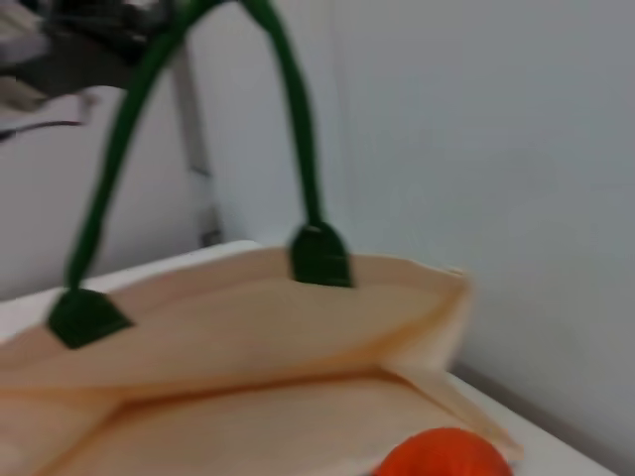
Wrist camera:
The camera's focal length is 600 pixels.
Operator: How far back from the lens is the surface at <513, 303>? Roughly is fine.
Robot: approximately 50 centimeters
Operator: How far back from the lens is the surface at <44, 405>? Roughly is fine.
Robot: approximately 47 centimeters
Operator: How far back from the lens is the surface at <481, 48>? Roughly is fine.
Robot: approximately 46 centimeters
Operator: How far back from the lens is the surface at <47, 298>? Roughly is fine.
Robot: approximately 80 centimeters
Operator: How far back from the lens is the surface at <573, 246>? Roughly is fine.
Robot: approximately 44 centimeters
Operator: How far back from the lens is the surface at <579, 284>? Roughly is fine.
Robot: approximately 44 centimeters
